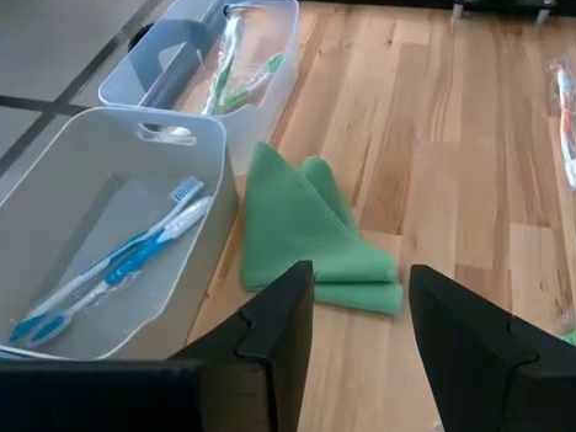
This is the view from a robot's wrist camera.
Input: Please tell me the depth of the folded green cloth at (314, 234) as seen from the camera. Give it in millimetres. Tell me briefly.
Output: I'd say 330 millimetres.
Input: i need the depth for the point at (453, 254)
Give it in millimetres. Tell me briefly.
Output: It's roughly 315 millimetres from the lens.
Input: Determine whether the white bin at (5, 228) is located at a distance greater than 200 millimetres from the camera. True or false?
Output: True.
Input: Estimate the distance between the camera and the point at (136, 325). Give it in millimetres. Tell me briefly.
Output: 315 millimetres, roughly.
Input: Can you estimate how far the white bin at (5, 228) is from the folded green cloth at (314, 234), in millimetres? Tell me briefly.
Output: Roughly 223 millimetres in a straight line.
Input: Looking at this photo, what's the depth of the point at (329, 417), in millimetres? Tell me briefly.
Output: 259 millimetres from the camera.
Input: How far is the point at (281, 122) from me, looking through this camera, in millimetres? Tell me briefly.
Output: Around 434 millimetres.
